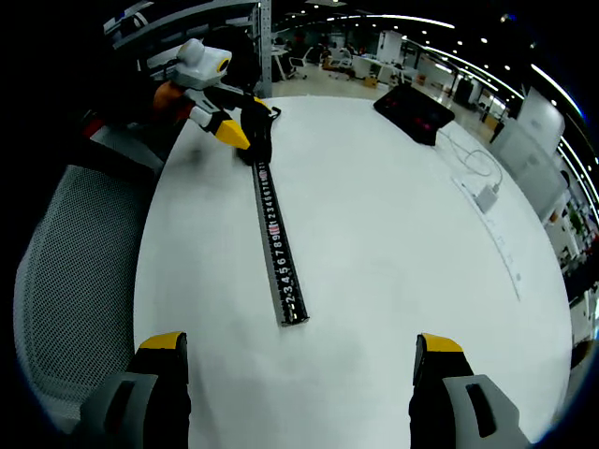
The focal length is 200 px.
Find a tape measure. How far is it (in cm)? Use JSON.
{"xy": [292, 313], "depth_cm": 16.5}
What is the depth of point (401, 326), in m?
0.17
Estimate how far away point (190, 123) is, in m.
0.41
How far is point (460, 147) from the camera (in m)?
0.41
